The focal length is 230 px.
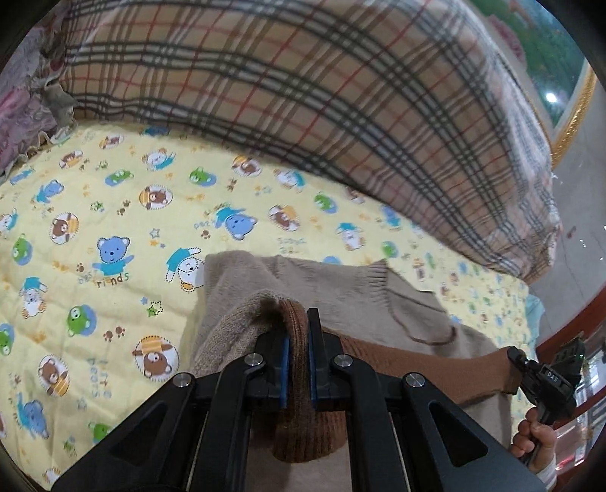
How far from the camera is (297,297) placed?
0.606 feet

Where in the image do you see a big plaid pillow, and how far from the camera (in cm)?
[303,94], 20.3 cm

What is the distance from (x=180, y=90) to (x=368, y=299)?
0.294m

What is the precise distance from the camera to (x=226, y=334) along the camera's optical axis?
0.380 feet

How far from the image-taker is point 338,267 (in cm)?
21.4

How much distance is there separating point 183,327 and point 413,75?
0.313 meters

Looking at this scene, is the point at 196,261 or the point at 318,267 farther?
the point at 318,267

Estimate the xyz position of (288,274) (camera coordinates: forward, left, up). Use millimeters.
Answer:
(191, 8, -18)

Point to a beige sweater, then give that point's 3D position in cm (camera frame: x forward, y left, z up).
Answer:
(341, 287), at (21.1, -3.9, -3.2)

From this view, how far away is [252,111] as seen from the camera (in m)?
0.215

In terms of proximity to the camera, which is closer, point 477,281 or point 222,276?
point 222,276

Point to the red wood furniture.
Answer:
(591, 319)

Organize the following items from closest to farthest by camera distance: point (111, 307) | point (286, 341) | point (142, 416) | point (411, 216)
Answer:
point (142, 416) → point (286, 341) → point (111, 307) → point (411, 216)

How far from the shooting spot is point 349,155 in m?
0.262

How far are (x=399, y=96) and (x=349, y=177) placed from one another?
0.124 metres

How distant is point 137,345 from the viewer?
120 mm

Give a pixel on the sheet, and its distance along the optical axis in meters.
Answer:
[114,212], 0.150 meters

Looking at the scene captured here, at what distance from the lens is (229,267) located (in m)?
0.150

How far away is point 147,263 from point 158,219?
0.040 m

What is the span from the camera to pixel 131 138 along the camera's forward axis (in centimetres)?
19.0

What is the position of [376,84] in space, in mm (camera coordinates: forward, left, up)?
(189, -82, 176)
